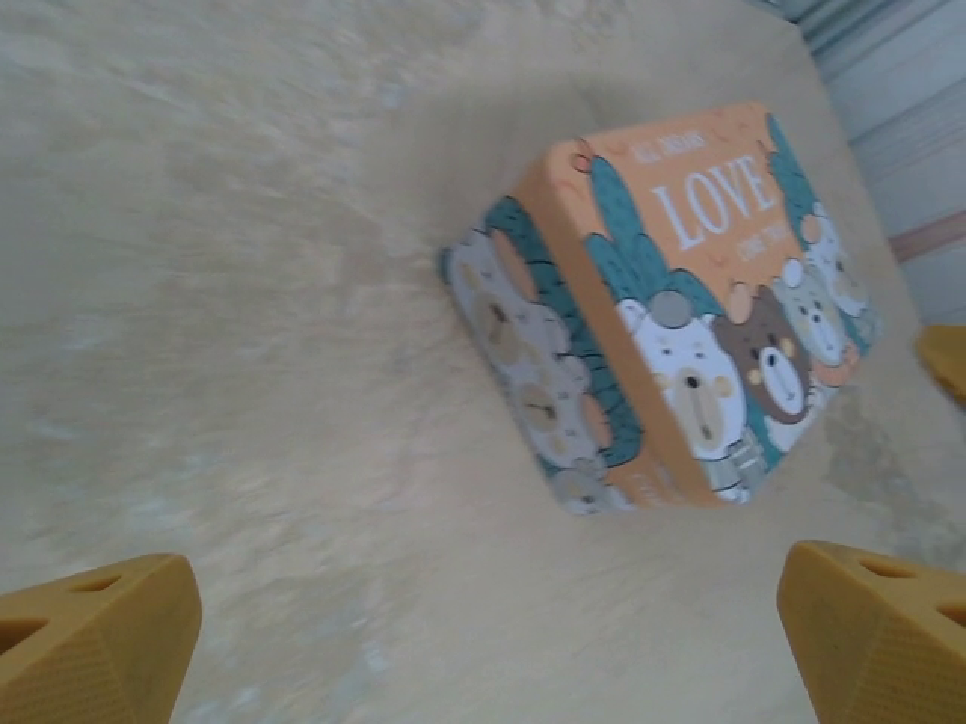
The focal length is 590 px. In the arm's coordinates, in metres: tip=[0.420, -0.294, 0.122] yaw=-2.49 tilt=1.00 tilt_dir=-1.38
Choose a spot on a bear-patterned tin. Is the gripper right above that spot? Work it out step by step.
Bear-patterned tin: at (661, 297)
Spot straight below the gripper: (286, 585)
Error right in the image: about 0.086 m
Error up in the image: about 0.087 m
Image right, in the arm's axes = (cos(yaw), sin(yaw)) = (cos(-2.49), sin(-2.49)) = (-0.795, -0.606)
Image up, in the arm's axes = (-sin(yaw), cos(yaw)) = (0.606, -0.795)
Move = error right * image right + error up * image up = 0.086 * (-0.795, -0.606) + 0.087 * (0.606, -0.795) = (-0.016, -0.121) m
New position = tip + move = (0.420, -0.294) + (-0.016, -0.121) = (0.404, -0.415) m
Length of the move = sqrt((-0.016)^2 + (-0.121)^2) = 0.122 m
Lined up (within 0.02 m)? 0.122 >= 0.02, so no
